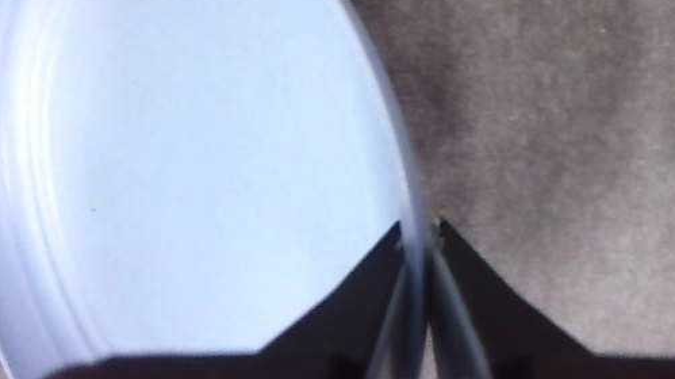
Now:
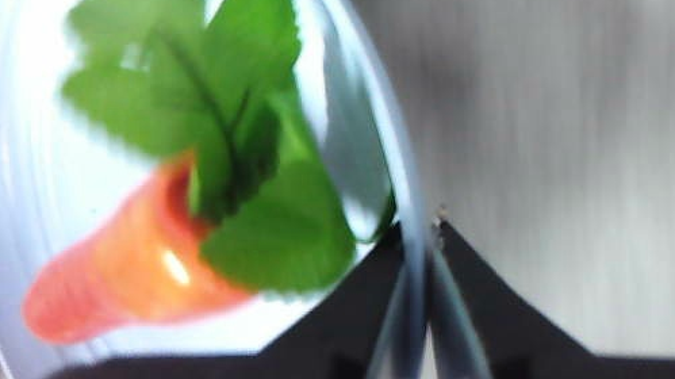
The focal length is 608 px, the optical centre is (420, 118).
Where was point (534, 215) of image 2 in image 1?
[472, 125]
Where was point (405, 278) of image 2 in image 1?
on the gripper
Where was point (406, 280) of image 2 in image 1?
on the gripper
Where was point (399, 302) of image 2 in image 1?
on the gripper
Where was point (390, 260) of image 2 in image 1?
on the gripper
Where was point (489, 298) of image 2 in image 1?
on the gripper
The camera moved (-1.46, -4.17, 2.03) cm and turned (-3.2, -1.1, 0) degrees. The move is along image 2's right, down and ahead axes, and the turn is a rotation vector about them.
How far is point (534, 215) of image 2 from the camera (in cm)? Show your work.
Match in image 1: (472, 125)
Lens distortion: small
Corrected for the turn = (472, 125) rotated by (3.2, 1.1, 0) degrees = (484, 91)
Parallax in y = 91 - 215 = -124 px
Pixels from centre = 91 - 118 = -27 px
Depth = (focal length × move down - pixels from centre × move ahead) / parallax = (608 × (-4.17) - (-27) × 2.03) / (-124) = (-2535.36 - (-54.81)) / (-124) = -2480.55 / (-124) = 20.0 cm
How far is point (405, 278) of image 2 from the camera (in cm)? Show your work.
Match in image 1: it moves with the camera, so can't triangulate
Estimated depth ≈ 10.6 cm
